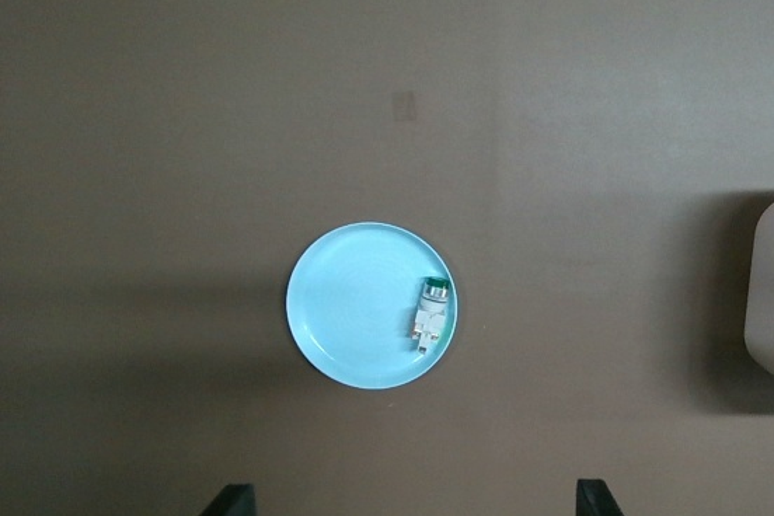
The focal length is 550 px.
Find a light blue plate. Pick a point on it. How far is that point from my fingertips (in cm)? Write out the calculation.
Where the fingertips would meet: at (419, 494), depth ≈ 16.4 cm
Light blue plate: at (356, 282), depth ≈ 59.8 cm
Forward = object depth - fingertip depth = 59.8 - 16.4 = 43.4 cm
Right of the fingertips ≈ -9.6 cm
Down from the fingertips ≈ -6.9 cm
Straight-line distance = √(forward² + right² + down²) = √(43.4² + (-9.6)² + (-6.9)²) = 45.0 cm
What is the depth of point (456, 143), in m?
0.572
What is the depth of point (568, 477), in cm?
64.5
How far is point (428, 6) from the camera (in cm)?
54.6
